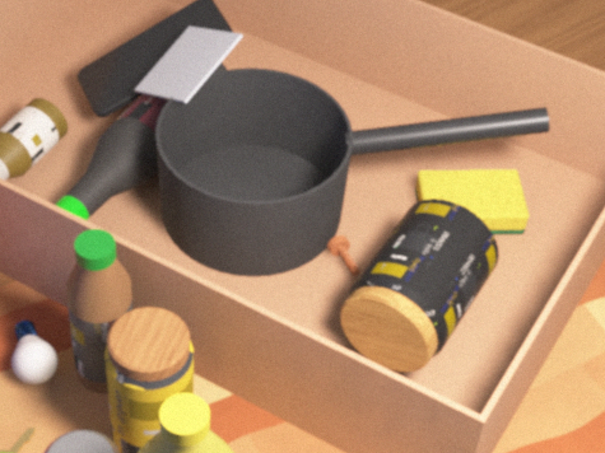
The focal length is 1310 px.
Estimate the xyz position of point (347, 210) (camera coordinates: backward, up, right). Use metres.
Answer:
(-1.202, 0.015, 0.041)

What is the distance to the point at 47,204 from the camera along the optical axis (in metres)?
1.026

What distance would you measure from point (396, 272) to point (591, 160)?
0.299 metres

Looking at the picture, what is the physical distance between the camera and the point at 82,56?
52.23 inches

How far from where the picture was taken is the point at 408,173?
4.065 feet

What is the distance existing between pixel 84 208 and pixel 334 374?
297 millimetres

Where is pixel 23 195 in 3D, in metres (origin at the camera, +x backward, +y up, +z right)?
(-1.031, 0.025, -0.221)

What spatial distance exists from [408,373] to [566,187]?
0.902 ft

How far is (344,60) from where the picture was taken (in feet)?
4.331

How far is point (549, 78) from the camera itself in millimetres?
1203

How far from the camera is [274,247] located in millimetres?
1115

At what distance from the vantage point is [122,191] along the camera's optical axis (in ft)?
3.844

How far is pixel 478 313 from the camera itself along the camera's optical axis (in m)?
1.128

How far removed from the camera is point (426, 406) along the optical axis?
93.3cm

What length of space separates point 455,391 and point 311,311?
0.141 m

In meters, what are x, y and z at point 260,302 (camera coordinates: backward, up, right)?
(-1.122, -0.065, -0.036)
